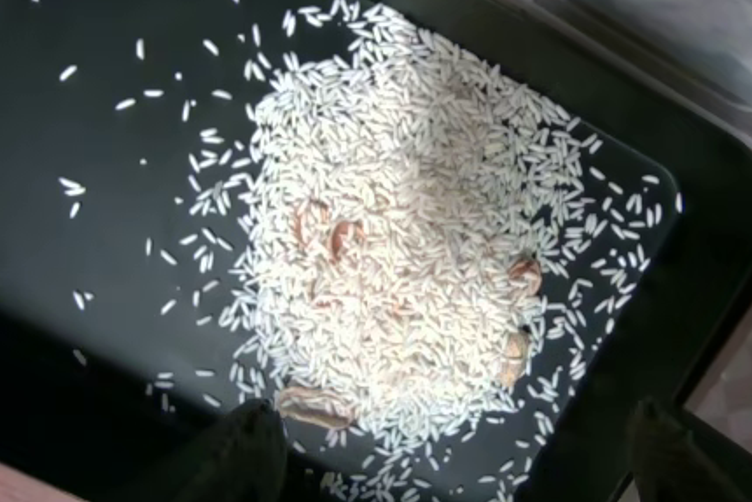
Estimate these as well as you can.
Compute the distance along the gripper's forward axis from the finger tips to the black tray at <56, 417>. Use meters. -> about 0.069m
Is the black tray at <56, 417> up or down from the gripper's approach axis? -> down
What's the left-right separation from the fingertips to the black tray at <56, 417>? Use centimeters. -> left 13.1cm
